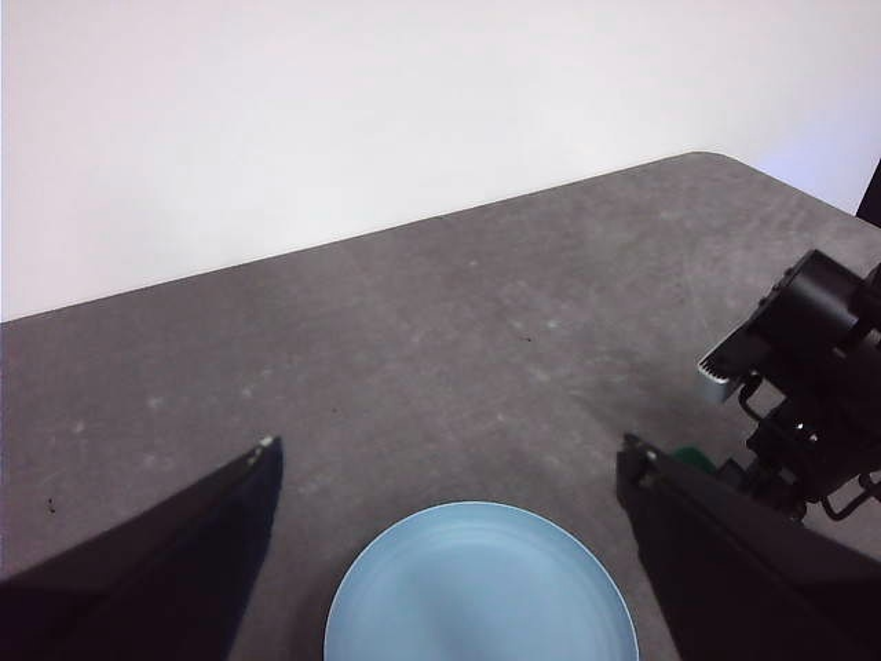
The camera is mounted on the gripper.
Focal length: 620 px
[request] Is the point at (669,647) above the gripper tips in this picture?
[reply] No.
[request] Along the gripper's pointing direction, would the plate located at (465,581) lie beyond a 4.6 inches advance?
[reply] Yes.
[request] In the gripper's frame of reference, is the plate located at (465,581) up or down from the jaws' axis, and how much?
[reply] Down 10.3 inches.
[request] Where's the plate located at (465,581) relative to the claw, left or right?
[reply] Right.
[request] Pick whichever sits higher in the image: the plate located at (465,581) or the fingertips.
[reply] The fingertips.
